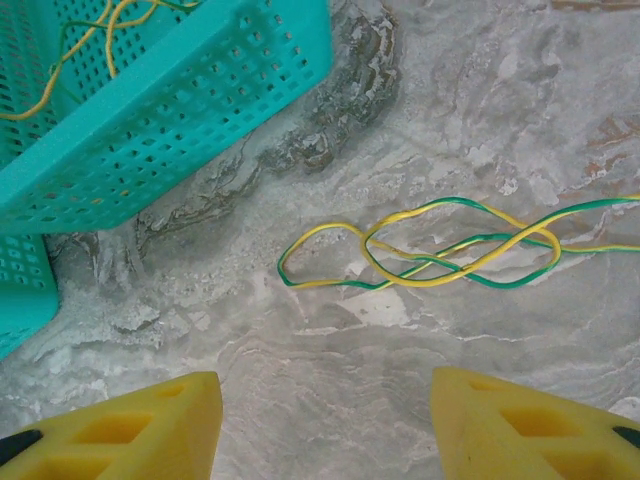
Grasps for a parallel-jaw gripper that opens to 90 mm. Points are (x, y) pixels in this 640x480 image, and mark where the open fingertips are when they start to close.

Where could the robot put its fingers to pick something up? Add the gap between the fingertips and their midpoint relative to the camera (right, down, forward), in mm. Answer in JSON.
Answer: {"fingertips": [[454, 236], [456, 306]], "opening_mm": 34, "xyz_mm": [64, 14, 186]}

